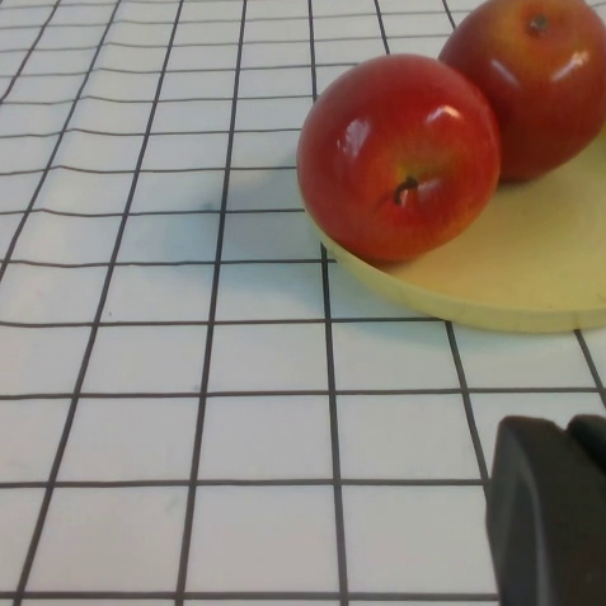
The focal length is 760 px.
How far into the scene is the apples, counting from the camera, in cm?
The apples sit about 28.9 centimeters away.
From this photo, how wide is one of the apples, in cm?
About 7.8 centimeters across.
